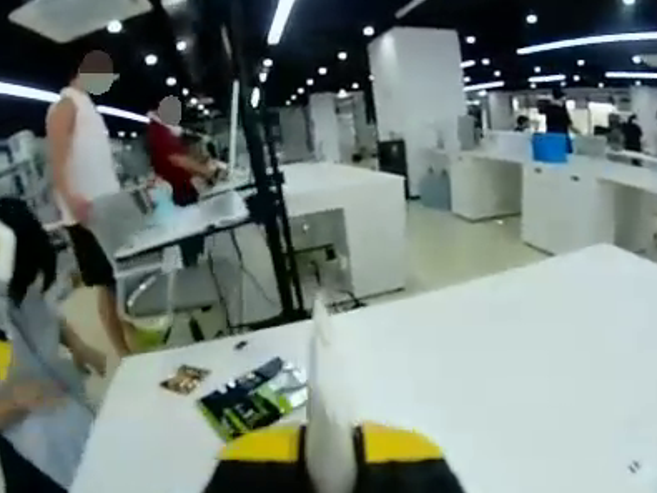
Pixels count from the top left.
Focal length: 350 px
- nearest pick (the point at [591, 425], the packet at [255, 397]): The point at [591, 425]
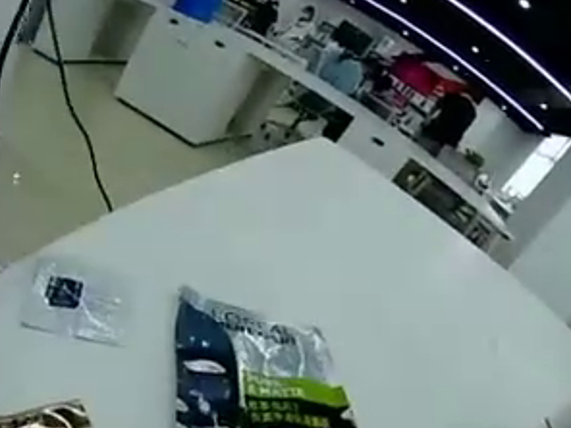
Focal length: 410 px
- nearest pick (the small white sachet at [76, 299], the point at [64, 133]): The small white sachet at [76, 299]
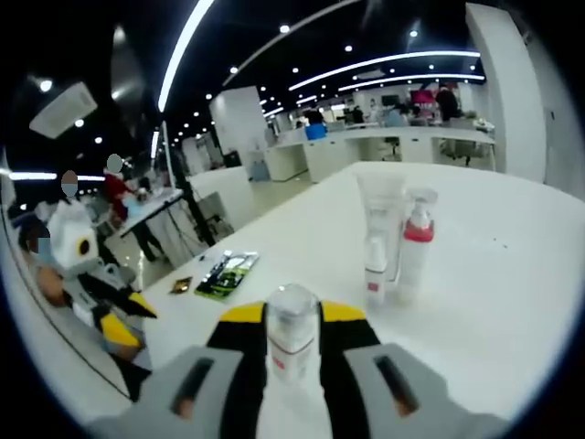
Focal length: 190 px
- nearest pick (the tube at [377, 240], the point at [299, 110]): The tube at [377, 240]
